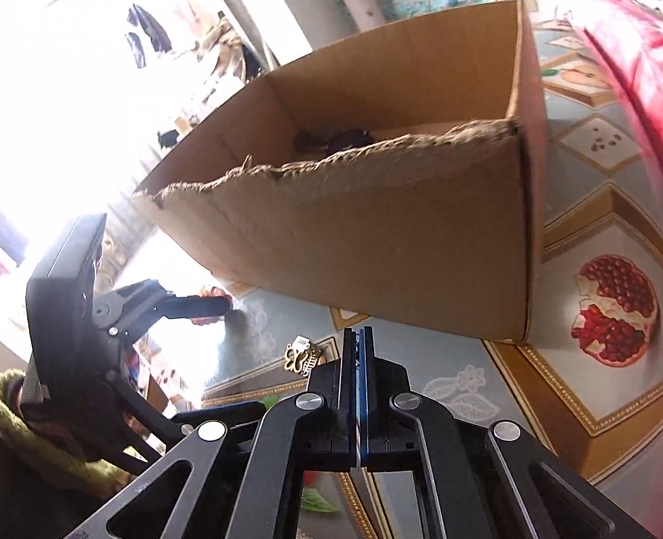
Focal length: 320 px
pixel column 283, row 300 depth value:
23.1 cm.
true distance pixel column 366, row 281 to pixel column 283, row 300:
10.2 cm.
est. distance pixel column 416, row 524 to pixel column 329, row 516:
4.3 cm.
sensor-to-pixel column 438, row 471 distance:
5.4 cm.
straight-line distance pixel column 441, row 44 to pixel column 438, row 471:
29.0 cm.
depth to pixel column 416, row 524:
10.1 cm.
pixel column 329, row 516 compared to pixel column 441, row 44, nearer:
Pixel column 329, row 516.
